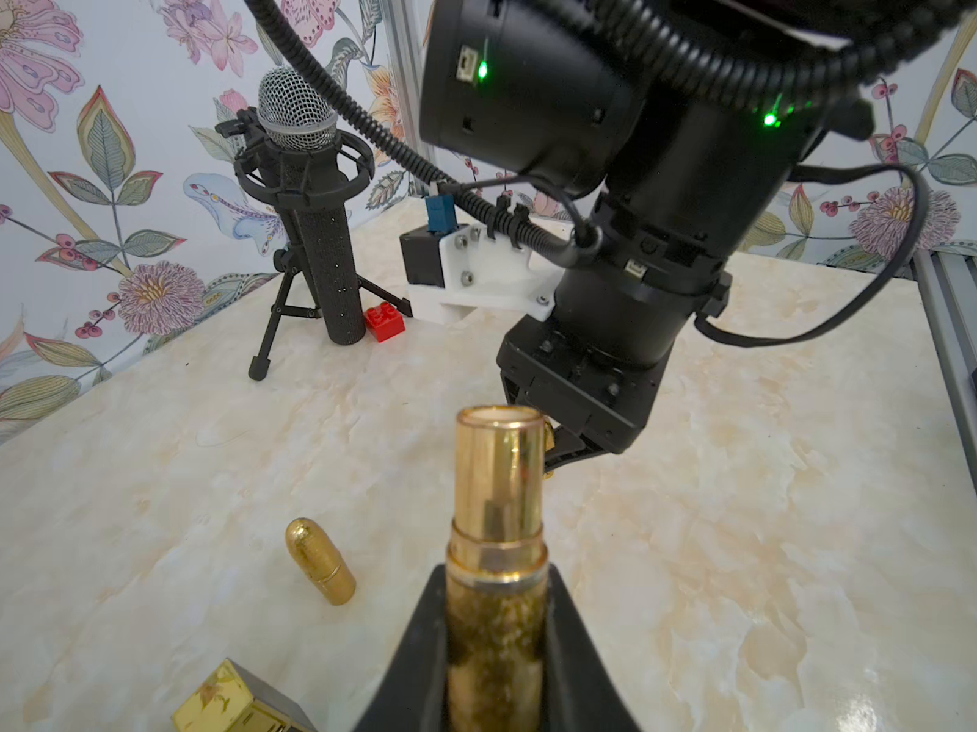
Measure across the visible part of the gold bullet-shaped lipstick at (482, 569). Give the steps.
Actual span ≈ 1.8 cm
Endpoints: (446, 569), (546, 569)
Span in pixels = 546 − 446 = 100 px
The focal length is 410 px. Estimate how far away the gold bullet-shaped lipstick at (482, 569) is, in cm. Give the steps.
Distance = focal length × actual span / span in pixels = 410 × 1.8 / 100 = 7.4 cm
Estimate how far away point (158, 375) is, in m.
0.425
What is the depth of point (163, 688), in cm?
22.8
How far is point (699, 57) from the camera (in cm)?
10.3
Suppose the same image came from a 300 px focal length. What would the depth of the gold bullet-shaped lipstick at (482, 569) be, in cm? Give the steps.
Distance = focal length × actual span / span in pixels = 300 × 1.8 / 100 = 5.4 cm
